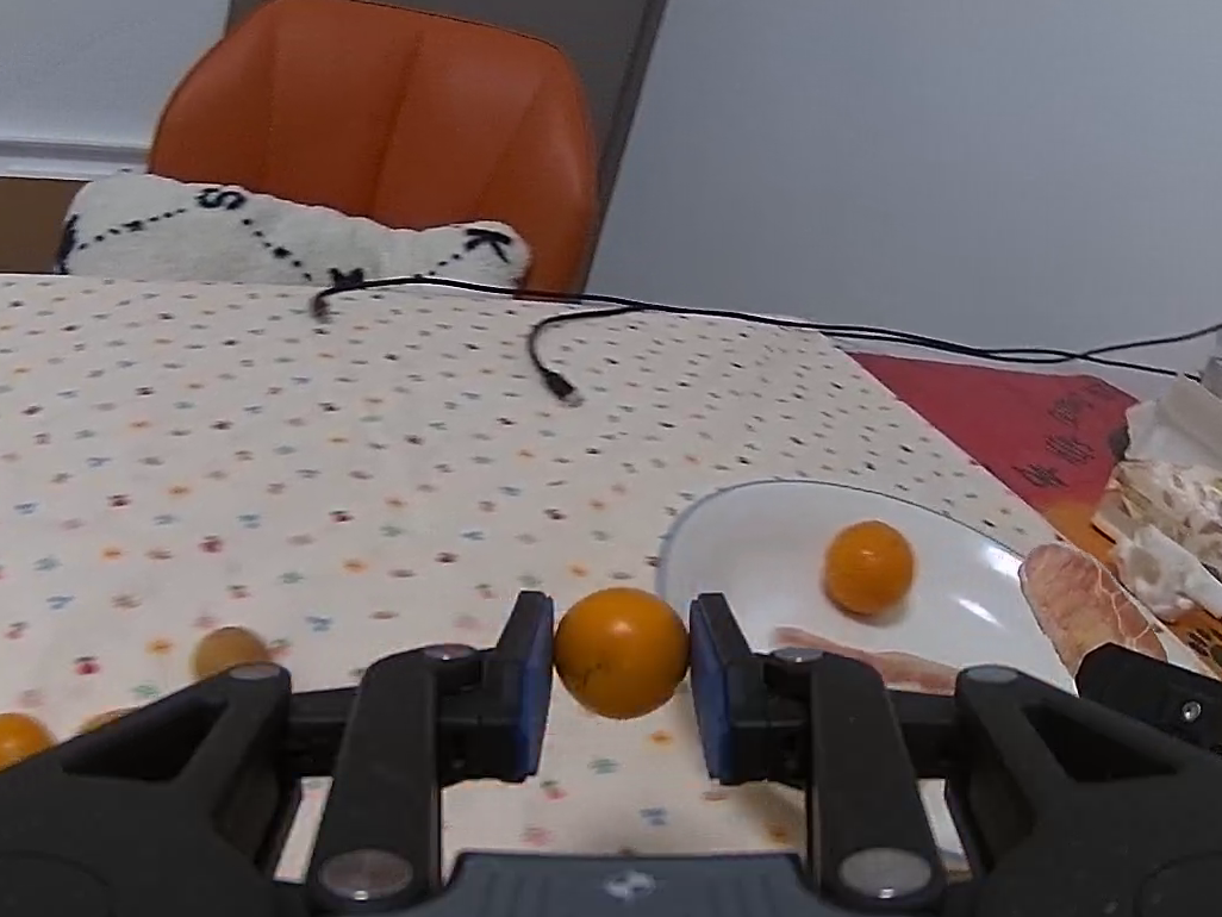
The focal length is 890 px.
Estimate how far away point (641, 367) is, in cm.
54.5
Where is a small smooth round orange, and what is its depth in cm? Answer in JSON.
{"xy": [618, 643], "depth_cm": 14.0}
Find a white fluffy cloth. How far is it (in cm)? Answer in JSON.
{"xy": [129, 224], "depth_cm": 72.8}
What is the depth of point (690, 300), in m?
1.669
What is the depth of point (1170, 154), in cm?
85.9
